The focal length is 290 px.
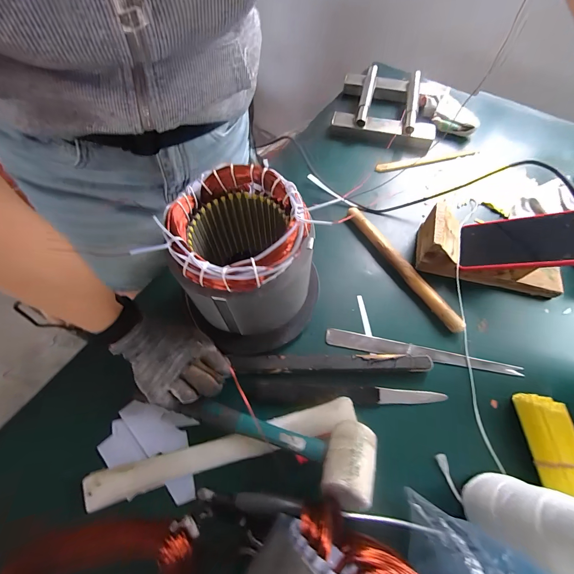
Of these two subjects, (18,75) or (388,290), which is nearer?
(18,75)

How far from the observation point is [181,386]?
12.62 inches

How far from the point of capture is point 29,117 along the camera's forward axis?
0.882 ft

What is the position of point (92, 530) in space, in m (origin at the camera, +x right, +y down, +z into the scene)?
(-0.223, 0.278, 0.332)

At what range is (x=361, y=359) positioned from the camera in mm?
376

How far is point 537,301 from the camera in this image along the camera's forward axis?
0.429 m

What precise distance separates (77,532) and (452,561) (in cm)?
38.4

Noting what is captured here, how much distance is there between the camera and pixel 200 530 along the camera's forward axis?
0.301 meters

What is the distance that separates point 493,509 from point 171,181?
1.673ft

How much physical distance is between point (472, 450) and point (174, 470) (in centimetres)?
34.4

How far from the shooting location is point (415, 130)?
545 mm

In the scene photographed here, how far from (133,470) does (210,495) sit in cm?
8.8

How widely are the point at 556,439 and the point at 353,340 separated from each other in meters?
0.238

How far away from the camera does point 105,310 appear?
0.315 metres

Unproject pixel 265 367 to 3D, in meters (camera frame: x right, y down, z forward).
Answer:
(-0.028, 0.104, 0.376)

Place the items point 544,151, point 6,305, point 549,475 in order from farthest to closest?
1. point 6,305
2. point 544,151
3. point 549,475

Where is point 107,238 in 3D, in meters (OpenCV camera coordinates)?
(-0.268, -0.072, 0.433)

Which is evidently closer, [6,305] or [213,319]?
[213,319]

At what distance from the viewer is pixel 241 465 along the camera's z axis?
0.333 metres

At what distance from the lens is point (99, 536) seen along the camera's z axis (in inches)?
13.16

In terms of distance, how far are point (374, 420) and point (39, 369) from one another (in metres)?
1.263

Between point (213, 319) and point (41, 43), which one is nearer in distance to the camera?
point (41, 43)

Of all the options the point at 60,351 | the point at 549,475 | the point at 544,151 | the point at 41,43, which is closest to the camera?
the point at 41,43
